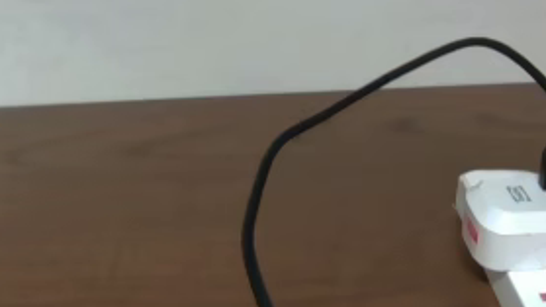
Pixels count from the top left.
Q: Of the spot at (x=122, y=128) and the spot at (x=251, y=261), which is a longer way from the camera?
A: the spot at (x=122, y=128)
Q: Roughly how far is the spot at (x=171, y=306) from the spot at (x=40, y=286) in the actual scene? Measure in mm. Roughly is fine.
A: 87 mm
Q: Tell me which of the spot at (x=435, y=114) and the spot at (x=167, y=298) sits nearer to the lens.
A: the spot at (x=167, y=298)
Q: Quick one: the spot at (x=171, y=306) or the spot at (x=455, y=30), which is farther out from the camera?
A: the spot at (x=455, y=30)
